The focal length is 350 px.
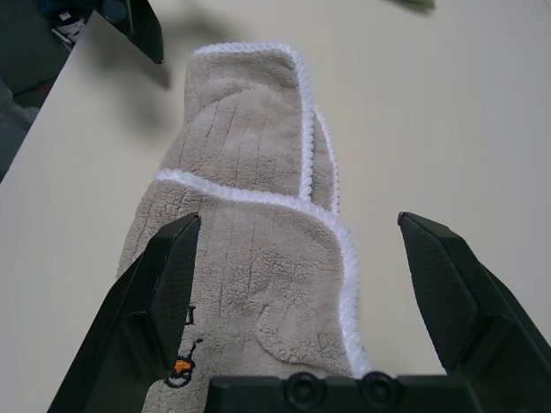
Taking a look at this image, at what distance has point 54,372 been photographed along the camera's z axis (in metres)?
0.200

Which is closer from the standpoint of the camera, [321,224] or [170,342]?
[170,342]

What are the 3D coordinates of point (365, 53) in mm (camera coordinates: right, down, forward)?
(85, -145, 328)

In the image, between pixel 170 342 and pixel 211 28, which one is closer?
pixel 170 342

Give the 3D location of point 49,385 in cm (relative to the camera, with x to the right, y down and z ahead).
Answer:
(-13.0, 10.3, 19.7)

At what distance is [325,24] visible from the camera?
33.9 cm

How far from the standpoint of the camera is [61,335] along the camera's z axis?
208 millimetres

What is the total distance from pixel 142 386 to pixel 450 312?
0.258ft

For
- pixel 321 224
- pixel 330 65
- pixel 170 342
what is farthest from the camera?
pixel 330 65

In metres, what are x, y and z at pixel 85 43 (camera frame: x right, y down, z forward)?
(-0.164, -0.141, 0.294)

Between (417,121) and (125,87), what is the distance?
24.7 centimetres

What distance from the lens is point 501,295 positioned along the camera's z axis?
3.16 inches

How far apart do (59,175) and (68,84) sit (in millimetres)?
81

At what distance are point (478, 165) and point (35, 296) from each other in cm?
33.7

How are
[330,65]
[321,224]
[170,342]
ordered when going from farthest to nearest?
[330,65]
[321,224]
[170,342]

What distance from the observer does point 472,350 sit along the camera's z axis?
0.081 meters

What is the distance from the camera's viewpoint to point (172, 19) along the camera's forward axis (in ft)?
1.033

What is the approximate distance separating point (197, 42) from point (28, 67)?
48.92 inches

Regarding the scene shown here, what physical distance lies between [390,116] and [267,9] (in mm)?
162

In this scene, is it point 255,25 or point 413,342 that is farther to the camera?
point 255,25

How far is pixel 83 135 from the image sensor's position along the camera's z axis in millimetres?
263

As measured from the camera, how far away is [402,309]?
0.755 ft

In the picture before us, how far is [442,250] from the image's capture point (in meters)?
0.097
